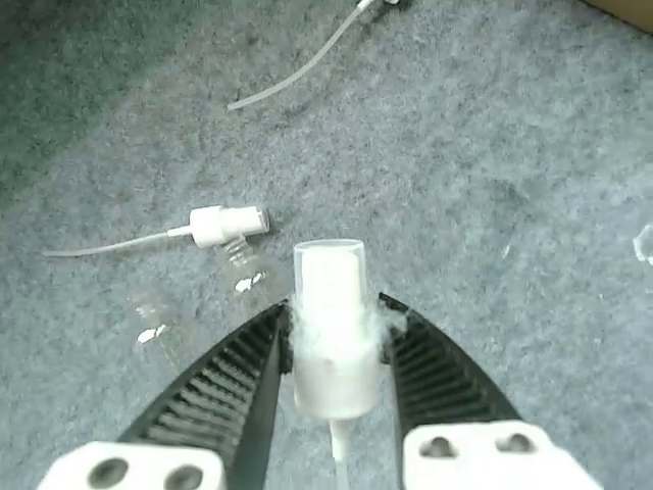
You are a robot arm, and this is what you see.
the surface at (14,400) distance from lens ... 304 mm
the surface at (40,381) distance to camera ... 301 mm
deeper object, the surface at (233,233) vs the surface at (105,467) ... The surface at (233,233)
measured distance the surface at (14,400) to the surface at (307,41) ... 297 mm
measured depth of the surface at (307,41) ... 266 mm
